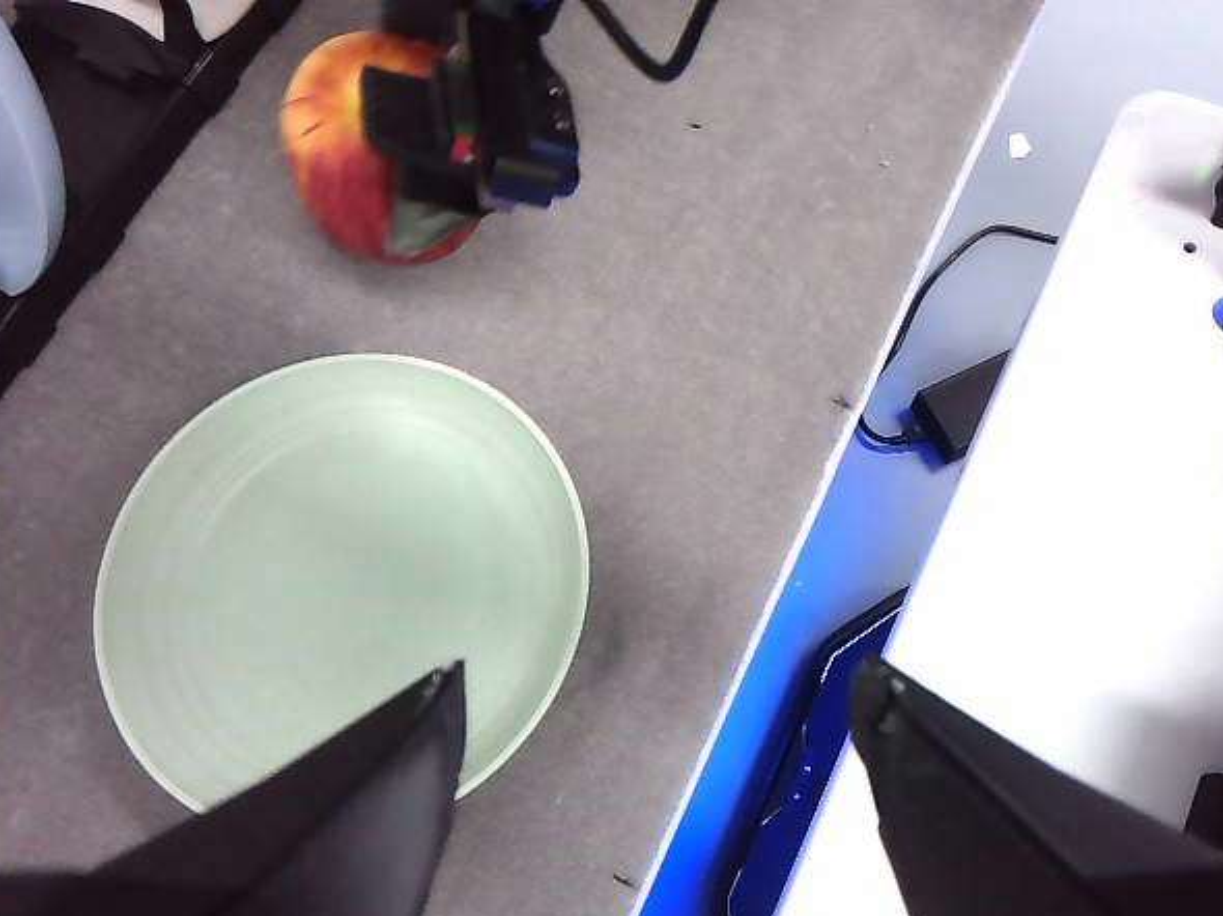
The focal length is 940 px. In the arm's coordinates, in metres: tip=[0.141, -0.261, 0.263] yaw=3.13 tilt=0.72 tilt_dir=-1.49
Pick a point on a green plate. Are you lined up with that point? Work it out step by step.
Green plate: pixel (338, 570)
Where the gripper would land, going straight down: (730, 826)
Error right in the image ~ -0.157 m
Error up in the image ~ 0.090 m
Image right, in the arm's axes = (cos(yaw), sin(yaw)) = (cos(3.13), sin(3.13)) = (-1.000, 0.012)
Image up, in the arm's axes = (-sin(yaw), cos(yaw)) = (-0.012, -1.000)
Move = error right * image right + error up * image up = -0.157 * (-1.000, 0.012) + 0.090 * (-0.012, -1.000) = (0.156, -0.092) m
New position = tip + move = (0.141, -0.261) + (0.156, -0.092) = (0.297, -0.353) m
Length of the move = sqrt(0.156**2 + (-0.092)**2) = 0.181 m
Lined up (within 0.02 m)? 0.181 >= 0.02, so no
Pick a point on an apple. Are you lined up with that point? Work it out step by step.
Apple: pixel (359, 156)
Where the gripper would land, going straight down: (730, 826)
Error right in the image ~ -0.134 m
Error up in the image ~ 0.239 m
Image right, in the arm's axes = (cos(yaw), sin(yaw)) = (cos(3.13), sin(3.13)) = (-1.000, 0.012)
Image up, in the arm's axes = (-sin(yaw), cos(yaw)) = (-0.012, -1.000)
Move = error right * image right + error up * image up = -0.134 * (-1.000, 0.012) + 0.239 * (-0.012, -1.000) = (0.131, -0.241) m
New position = tip + move = (0.141, -0.261) + (0.131, -0.241) = (0.272, -0.502) m
Length of the move = sqrt(0.131**2 + (-0.241)**2) = 0.274 m
Lined up (within 0.02 m)? 0.274 >= 0.02, so no
